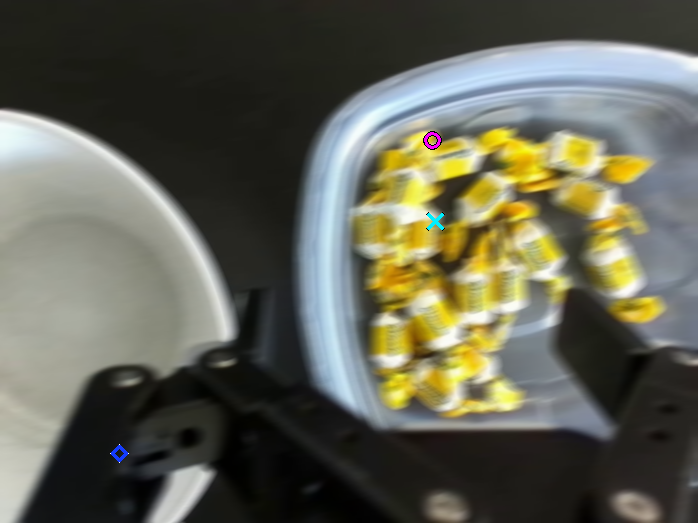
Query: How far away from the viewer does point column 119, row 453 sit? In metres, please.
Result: 0.08 metres
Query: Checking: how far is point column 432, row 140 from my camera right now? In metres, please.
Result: 0.23 metres
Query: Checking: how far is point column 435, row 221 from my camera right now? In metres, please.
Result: 0.24 metres
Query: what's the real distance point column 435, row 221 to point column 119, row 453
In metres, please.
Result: 0.18 metres
